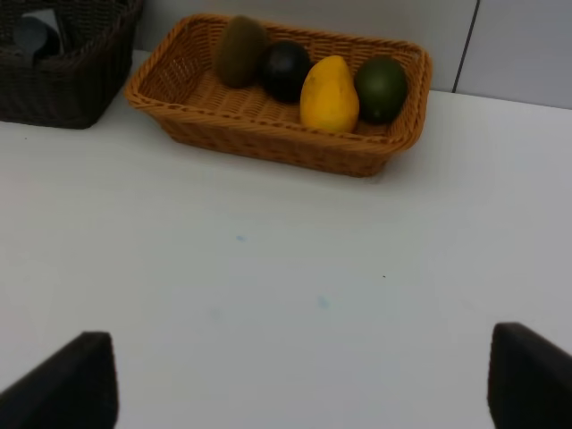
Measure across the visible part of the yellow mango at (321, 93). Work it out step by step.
Actual span ≈ 5.8 cm
Edge pixels: (301, 93), (356, 93)
Apparent span = 356 − 301 = 55 px
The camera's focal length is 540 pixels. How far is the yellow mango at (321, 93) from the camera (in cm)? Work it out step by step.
Depth = focal length × actual span ÷ apparent span = 540 × 5.8 ÷ 55 = 56.9 cm
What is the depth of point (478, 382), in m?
0.420
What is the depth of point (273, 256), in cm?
50.0
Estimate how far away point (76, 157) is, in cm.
58.6
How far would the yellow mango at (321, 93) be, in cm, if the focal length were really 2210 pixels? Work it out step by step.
Depth = focal length × actual span ÷ apparent span = 2210 × 5.8 ÷ 55 = 233.1 cm
